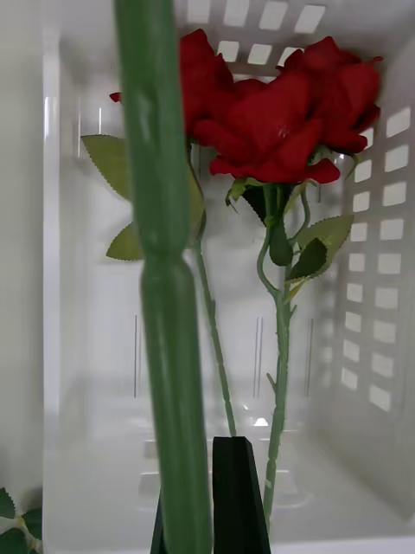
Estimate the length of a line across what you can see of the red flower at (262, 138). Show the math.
Physical span ≈ 6.7 cm
Opposite edges: (219, 151), (321, 121)
Span in pixels = √((321 − 219)² + (151 − 121)²) = 106 px
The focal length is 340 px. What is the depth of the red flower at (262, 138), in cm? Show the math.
Depth = focal length × physical span ÷ span in pixels = 340 × 6.7 ÷ 106 = 21.5 cm
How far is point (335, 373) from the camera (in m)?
0.305
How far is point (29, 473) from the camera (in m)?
0.307
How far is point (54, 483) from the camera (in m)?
0.244
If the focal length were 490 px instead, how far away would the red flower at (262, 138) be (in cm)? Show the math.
Depth = focal length × physical span ÷ span in pixels = 490 × 6.7 ÷ 106 = 31.0 cm
